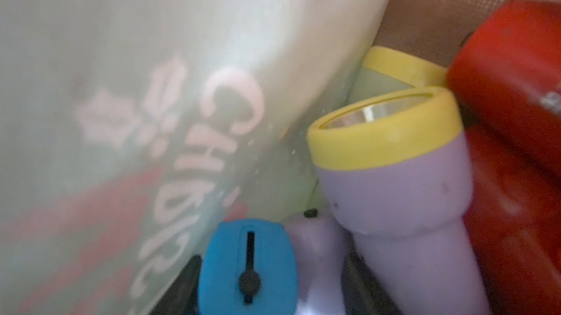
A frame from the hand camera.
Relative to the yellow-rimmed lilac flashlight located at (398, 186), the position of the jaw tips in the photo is lower.
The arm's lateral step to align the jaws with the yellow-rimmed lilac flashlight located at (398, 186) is 3 centimeters right.
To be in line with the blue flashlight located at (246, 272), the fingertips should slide 1 centimeter left.
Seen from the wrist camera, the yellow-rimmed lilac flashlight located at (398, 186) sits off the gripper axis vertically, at 4 centimeters up.
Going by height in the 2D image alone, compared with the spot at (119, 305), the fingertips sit higher.
